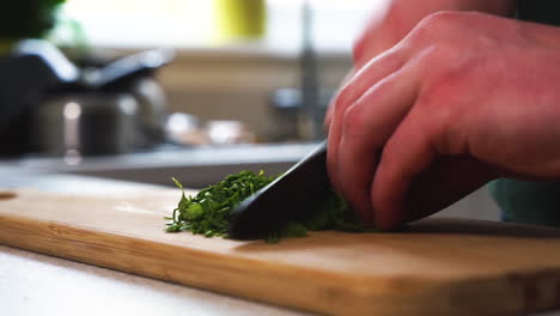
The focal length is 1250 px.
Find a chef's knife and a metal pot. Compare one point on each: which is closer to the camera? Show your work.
Chef's knife: pixel (284, 198), depth ≈ 82.7 cm
Metal pot: pixel (86, 123), depth ≈ 202.0 cm
Depths: 82.7 < 202.0
Answer: chef's knife
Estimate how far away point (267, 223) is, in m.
0.80
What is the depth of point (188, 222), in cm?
86.2
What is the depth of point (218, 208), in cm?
86.4
